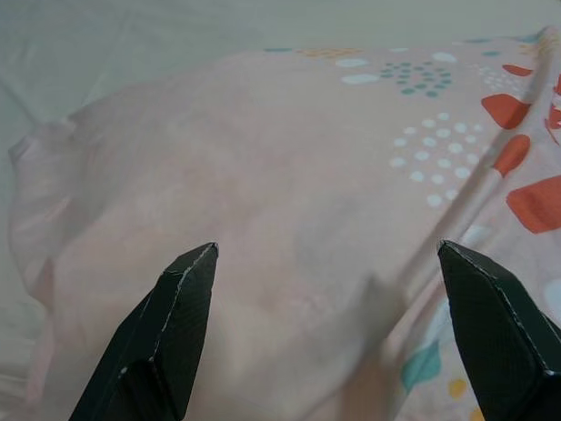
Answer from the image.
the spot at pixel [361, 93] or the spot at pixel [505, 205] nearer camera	the spot at pixel [505, 205]
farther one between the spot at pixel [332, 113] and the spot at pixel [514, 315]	the spot at pixel [332, 113]
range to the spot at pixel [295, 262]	17.5 cm
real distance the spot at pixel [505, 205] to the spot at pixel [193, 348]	16.8 cm
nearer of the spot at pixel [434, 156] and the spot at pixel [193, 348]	the spot at pixel [193, 348]
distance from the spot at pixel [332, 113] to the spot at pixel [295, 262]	10.4 cm
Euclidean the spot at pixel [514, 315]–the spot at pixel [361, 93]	19.3 cm
